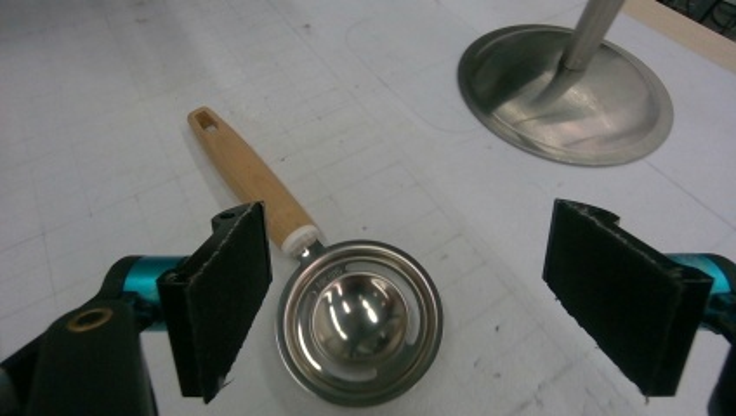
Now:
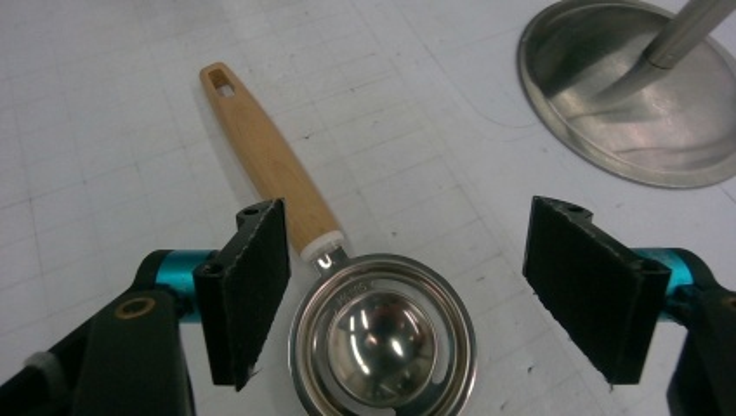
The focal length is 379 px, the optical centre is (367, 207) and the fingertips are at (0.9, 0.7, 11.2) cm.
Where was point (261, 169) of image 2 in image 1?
[243, 182]
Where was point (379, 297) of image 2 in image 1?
[353, 277]
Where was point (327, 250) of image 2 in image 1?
[305, 242]
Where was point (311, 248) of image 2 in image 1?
[290, 240]
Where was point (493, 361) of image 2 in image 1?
[463, 325]
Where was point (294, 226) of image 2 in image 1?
[273, 224]
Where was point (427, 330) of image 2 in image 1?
[398, 298]
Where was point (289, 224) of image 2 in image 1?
[268, 223]
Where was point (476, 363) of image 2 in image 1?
[444, 325]
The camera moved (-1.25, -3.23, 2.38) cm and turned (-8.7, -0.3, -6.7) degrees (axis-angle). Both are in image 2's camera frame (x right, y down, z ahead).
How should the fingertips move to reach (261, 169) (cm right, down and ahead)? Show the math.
Same point in image 1: (243, 182)
Lens distortion: small
With the camera's turn undone = (243, 182) rotated by (8.7, 0.3, 6.7) degrees = (249, 109)
Parallax in y = 109 - 169 = -60 px
Pixels from centre = 109 - 207 = -98 px
Depth = (focal length × move down - pixels from centre × move ahead) / parallax = (379 × (-3.23) - (-98) × 2.38) / (-60) = (-1224.17 - (-233.24)) / (-60) = -990.93 / (-60) = 16.5 cm
Right of the camera = (x - centre x) × depth / focal length = (261 - 367) × 16.5 / 379 = -4.6 cm
Down from the camera = (y - centre y) × depth / focal length = (169 - 207) × 16.5 / 379 = -1.7 cm
Offset = (right, down, depth) - fingertips = (-4.6, -1.7, 16.5) - (0.9, 0.7, 11.2) = (-5.5, -2.4, 5.3) cm
If I closed now, would that point be between the fingertips? no
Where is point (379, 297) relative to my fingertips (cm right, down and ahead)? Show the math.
Same point in image 1: (353, 277)
Lens distortion: small
With the camera's turn undone = (353, 277) rotated by (8.7, 0.3, 6.7) degrees = (351, 217)
Parallax in y = 217 - 297 = -80 px
Pixels from centre = 217 - 207 = 10 px
Depth = (focal length × move down - pixels from centre × move ahead) / parallax = (379 × (-3.23) - 10 × 2.38) / (-80) = (-1224.17 - 23.8) / (-80) = -1247.97 / (-80) = 15.6 cm
Right of the camera = (x - centre x) × depth / focal length = (379 - 367) × 15.6 / 379 = 0.5 cm
Down from the camera = (y - centre y) × depth / focal length = (297 - 207) × 15.6 / 379 = 3.7 cm
Offset = (right, down, depth) - fingertips = (0.5, 3.7, 15.6) - (0.9, 0.7, 11.2) = (-0.4, 3.0, 4.4) cm
If I closed now, would that point be between the fingertips? no
